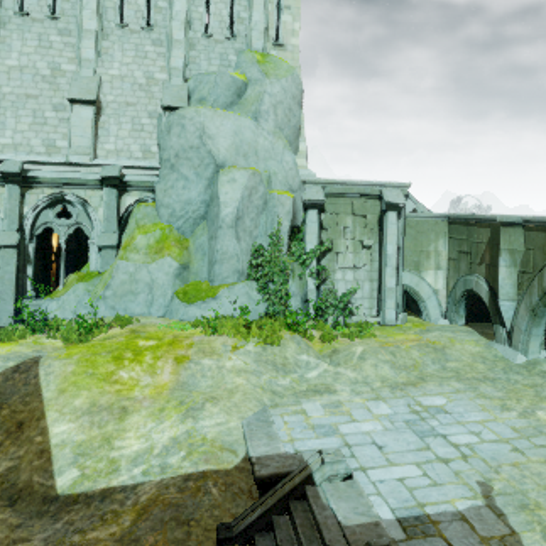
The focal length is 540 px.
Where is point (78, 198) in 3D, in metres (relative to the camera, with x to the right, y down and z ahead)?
(-7.06, -2.93, 21.40)

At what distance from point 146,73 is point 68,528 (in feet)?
52.2

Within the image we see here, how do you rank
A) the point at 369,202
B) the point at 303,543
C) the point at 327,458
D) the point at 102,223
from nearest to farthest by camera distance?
the point at 303,543, the point at 327,458, the point at 102,223, the point at 369,202

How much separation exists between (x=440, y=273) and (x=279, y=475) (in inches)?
600

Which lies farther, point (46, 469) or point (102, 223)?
point (102, 223)

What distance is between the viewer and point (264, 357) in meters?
16.8

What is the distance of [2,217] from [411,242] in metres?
15.9

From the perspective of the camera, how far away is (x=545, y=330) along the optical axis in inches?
717

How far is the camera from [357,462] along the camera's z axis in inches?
448

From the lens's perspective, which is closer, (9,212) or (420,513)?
(420,513)

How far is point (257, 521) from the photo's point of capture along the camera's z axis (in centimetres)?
1057

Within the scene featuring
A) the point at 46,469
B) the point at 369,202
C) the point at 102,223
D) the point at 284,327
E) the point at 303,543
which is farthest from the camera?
the point at 369,202

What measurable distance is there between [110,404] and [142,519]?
3.83m

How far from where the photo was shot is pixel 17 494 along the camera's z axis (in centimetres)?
1245

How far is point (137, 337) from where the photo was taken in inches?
686

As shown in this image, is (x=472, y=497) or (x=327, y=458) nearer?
(x=472, y=497)

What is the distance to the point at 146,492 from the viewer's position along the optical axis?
11798mm

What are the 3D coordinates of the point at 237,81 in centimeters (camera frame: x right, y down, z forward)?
(-133, -750, 2073)

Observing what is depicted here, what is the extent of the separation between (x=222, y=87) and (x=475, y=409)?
14.6 metres

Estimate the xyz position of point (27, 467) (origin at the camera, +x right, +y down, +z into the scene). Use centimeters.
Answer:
(-489, 386, 1291)

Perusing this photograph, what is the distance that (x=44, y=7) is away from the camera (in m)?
20.6

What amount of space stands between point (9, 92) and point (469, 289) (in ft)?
62.5

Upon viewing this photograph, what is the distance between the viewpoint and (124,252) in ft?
66.3
